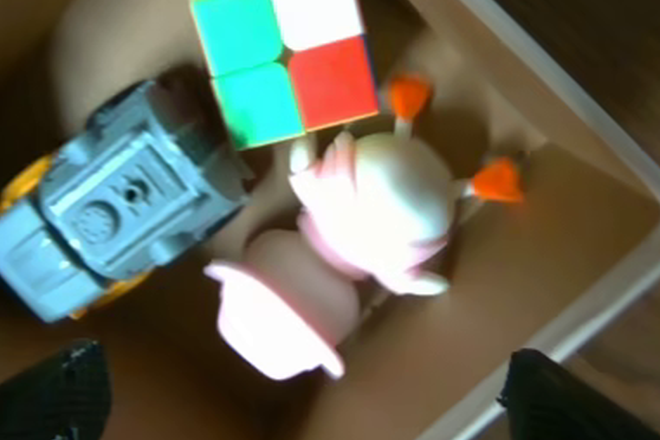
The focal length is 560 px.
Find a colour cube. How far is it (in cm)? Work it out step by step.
Pixel: (279, 23)
Opposite edges: (211, 74), (363, 31)
Size in pixels = √((363 - 211)² + (74 - 31)²) = 158 px
True size ≈ 4.9 cm
Distance = focal length · true size / size in pixels = 560 · 4.9 / 158 = 17.4 cm
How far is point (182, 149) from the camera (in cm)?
17.0
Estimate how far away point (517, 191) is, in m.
0.214
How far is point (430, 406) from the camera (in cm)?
16.8
